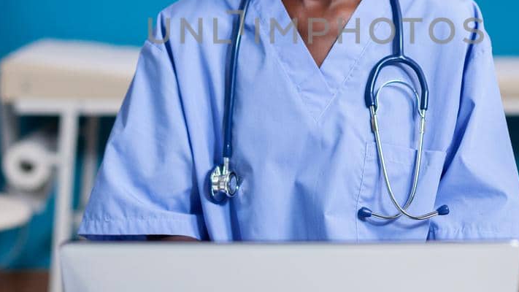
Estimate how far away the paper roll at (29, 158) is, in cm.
312.3
